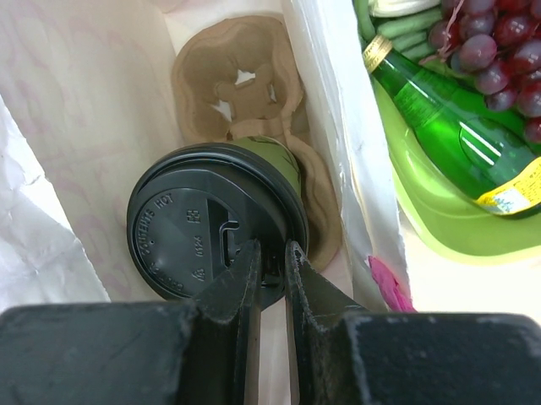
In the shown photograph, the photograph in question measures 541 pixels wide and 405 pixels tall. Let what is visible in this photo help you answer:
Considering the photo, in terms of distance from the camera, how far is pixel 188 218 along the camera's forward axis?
146 millimetres

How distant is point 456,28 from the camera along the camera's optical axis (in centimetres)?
21.9

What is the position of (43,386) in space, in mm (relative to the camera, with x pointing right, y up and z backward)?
(-21, -16, -29)

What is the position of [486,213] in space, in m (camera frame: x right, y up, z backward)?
(0.190, -0.006, -0.300)

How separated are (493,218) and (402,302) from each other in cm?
22.8

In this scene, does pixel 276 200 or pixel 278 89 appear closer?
pixel 276 200

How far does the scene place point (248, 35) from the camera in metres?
0.23

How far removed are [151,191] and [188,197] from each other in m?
0.02

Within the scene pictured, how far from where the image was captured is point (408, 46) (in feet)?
0.84

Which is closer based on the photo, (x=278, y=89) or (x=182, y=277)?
(x=182, y=277)

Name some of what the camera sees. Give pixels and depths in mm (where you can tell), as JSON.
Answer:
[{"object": "brown cardboard cup carrier", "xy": [245, 76], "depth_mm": 253}, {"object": "green glass bottle", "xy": [439, 110]}]

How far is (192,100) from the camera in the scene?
257 millimetres

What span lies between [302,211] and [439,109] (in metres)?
0.17

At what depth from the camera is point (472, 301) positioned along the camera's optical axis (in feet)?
1.17

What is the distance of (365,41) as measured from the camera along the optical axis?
0.829 feet

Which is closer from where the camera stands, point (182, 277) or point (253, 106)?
point (182, 277)

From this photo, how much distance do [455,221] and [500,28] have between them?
0.16 meters

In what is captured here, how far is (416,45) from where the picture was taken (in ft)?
0.84
